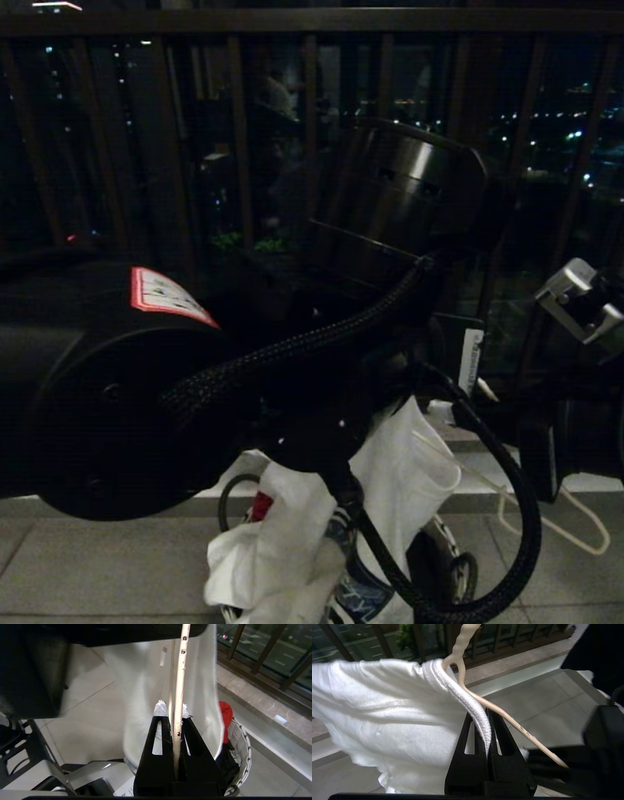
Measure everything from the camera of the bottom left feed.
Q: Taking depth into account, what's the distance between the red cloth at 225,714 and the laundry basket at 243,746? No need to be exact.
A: 5 in.
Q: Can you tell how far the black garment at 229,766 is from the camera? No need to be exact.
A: 20 in.
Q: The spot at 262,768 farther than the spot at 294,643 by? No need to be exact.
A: 9 in.
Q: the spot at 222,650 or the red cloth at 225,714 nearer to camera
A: The red cloth at 225,714.
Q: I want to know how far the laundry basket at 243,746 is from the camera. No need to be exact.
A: 21 in.
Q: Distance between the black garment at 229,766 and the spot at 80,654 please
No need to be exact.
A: 60 in.
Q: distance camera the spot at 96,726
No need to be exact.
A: 42 in.
